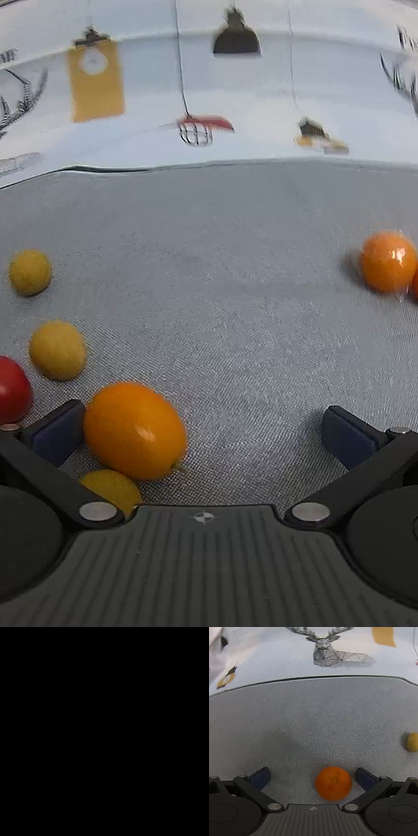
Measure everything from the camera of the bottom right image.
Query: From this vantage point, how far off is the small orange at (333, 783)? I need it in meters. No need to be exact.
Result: Around 0.12 meters.
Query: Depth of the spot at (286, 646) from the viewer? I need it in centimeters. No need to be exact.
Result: About 26 centimeters from the camera.
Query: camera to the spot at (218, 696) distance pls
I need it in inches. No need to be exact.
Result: Somewhere near 9 inches.
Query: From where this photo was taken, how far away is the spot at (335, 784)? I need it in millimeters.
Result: Looks like 119 millimeters.
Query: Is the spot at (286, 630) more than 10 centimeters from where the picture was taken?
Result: yep
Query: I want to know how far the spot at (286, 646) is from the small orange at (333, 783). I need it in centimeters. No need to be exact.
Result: About 30 centimeters.
